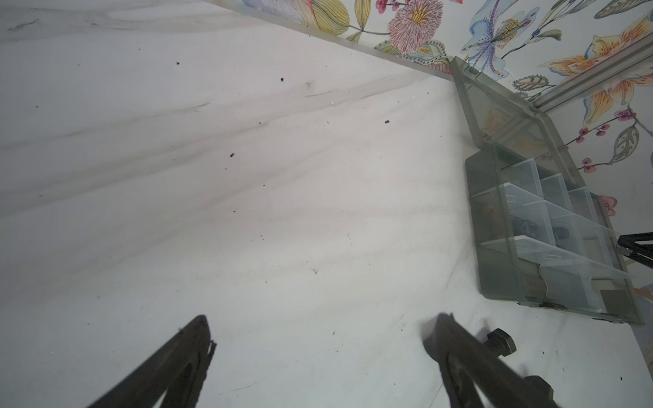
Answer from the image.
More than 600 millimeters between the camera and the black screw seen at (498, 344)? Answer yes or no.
no
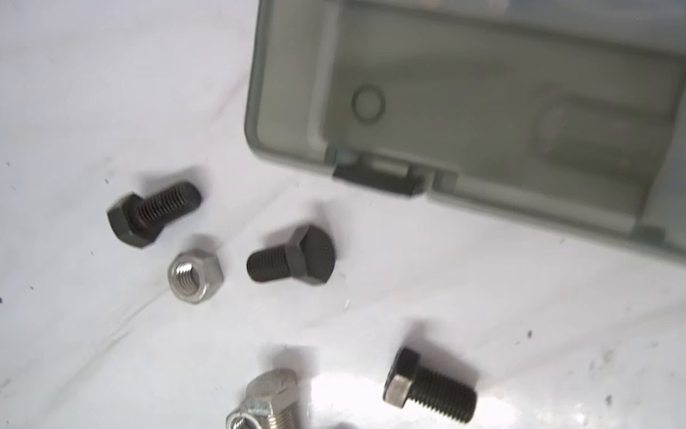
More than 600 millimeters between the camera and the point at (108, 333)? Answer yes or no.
no
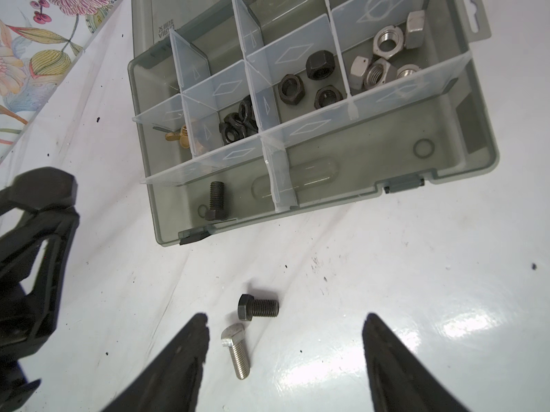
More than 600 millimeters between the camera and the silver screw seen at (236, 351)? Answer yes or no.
no
